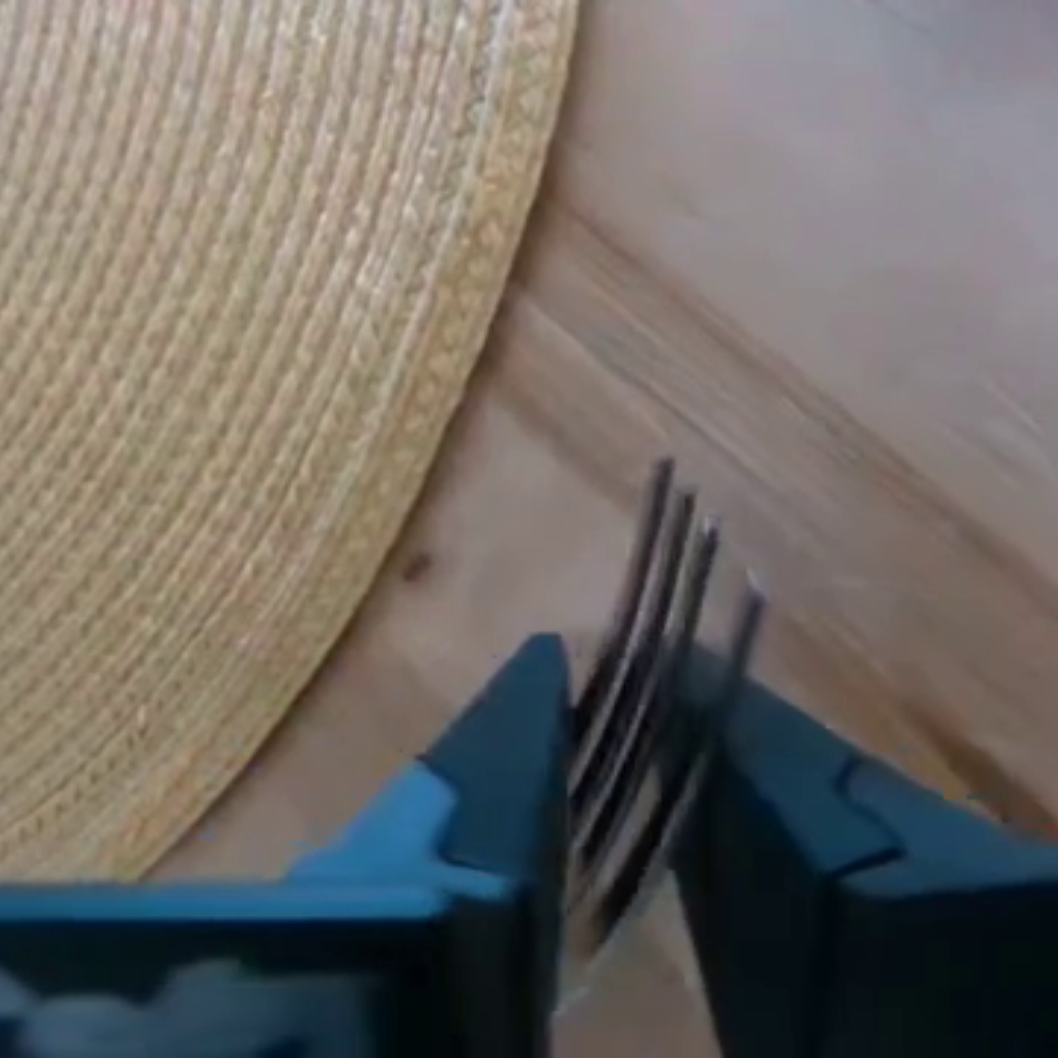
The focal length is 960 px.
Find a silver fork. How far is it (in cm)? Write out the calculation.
Position in the image: (645, 733)
Edge pixels: (570, 965), (715, 523)
Size in the image = √((715 - 570)² + (965 - 523)²) = 465 px
Physical size ≈ 5.3 cm
Depth = focal length · physical size / size in the image = 960 · 5.3 / 465 = 10.9 cm
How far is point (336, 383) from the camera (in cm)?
12.4
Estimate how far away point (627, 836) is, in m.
0.10
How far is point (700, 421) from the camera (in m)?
0.11
